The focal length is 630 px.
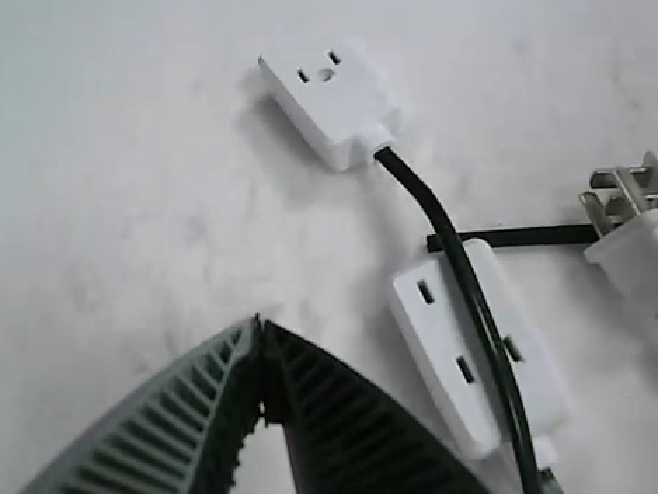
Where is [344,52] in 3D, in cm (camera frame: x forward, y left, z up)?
(22.2, -0.5, 6.9)

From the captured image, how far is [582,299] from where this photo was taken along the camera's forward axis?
0.18 meters

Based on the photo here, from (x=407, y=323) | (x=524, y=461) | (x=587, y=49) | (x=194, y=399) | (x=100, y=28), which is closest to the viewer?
(x=194, y=399)

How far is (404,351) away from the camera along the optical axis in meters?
0.18

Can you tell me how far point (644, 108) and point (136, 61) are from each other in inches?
7.71

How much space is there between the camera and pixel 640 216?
6.68 inches

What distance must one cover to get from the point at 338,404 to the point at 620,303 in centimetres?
10.7

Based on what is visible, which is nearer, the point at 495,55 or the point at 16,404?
the point at 16,404

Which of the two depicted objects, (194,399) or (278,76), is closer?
(194,399)

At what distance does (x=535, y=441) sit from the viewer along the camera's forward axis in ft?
0.54

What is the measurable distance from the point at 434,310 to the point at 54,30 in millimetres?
228

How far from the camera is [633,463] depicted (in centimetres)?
16.0

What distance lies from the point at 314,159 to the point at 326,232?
30 mm

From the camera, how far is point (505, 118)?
0.21m

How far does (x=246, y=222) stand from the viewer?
215mm

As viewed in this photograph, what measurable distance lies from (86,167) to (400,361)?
0.14 metres

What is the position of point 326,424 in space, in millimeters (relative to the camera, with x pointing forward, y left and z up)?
(102, 1, -28)

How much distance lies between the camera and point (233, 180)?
225 millimetres

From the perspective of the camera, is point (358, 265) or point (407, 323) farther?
point (358, 265)

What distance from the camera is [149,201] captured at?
22.8cm

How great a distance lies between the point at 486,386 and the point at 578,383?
27 mm

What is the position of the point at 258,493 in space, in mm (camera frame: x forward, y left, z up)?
(173, 19, -66)

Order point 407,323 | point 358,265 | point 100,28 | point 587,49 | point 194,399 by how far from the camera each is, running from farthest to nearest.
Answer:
point 100,28, point 587,49, point 358,265, point 407,323, point 194,399
